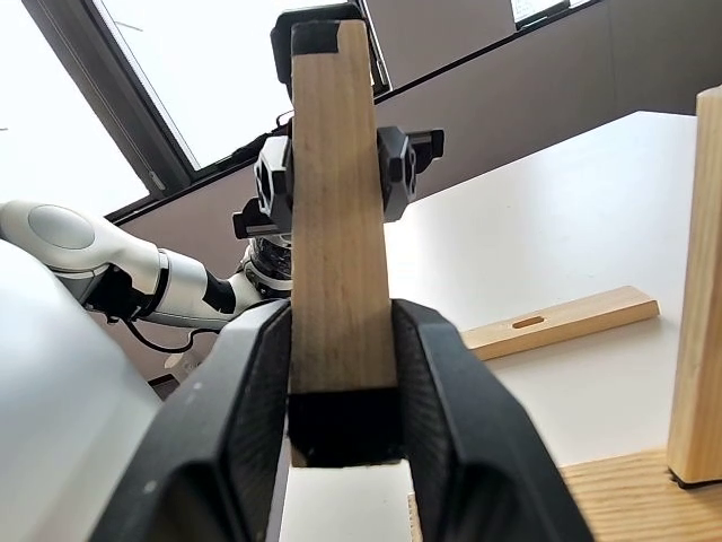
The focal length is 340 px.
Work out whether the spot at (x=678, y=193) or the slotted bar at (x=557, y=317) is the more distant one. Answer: The spot at (x=678, y=193).
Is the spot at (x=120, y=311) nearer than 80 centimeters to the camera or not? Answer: Yes.
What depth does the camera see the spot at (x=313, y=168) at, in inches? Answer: Approx. 4.7 inches.
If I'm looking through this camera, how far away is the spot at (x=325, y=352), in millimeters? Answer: Approx. 98 millimeters.
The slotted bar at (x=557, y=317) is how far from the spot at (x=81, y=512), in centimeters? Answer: Approx. 41.3 centimeters.
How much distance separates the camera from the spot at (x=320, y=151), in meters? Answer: Approx. 0.121 meters.
